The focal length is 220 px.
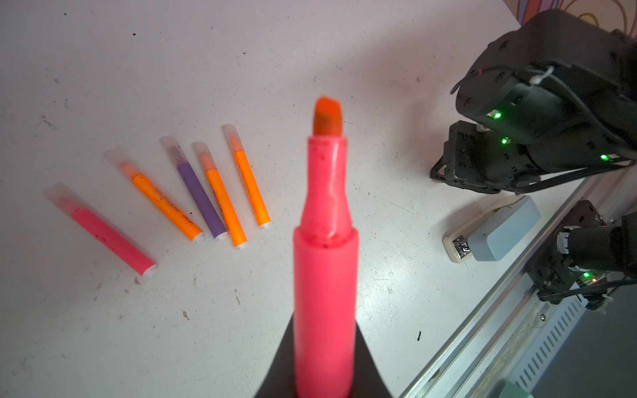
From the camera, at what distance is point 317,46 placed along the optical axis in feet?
1.164

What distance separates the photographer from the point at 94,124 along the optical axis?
266 millimetres

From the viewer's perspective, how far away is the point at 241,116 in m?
0.307

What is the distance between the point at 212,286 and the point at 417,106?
0.393 m

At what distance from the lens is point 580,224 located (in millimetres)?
393

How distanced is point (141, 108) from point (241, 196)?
0.529 feet

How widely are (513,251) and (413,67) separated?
1.085 ft

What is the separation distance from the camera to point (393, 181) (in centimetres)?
33.9

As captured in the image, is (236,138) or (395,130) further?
(395,130)

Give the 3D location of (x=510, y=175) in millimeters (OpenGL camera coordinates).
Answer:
(193, 19, -228)

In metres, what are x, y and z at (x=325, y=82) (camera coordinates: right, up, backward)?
(0.007, 0.164, -0.346)

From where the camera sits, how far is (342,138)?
0.145ft

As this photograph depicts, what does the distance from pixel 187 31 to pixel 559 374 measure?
724mm

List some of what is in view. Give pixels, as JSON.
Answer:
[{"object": "uncapped neon pink pen", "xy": [325, 241]}]

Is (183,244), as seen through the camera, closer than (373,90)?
Yes

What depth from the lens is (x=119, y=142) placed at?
26.8cm

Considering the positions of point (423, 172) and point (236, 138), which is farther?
point (423, 172)

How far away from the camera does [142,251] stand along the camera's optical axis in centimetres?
25.2
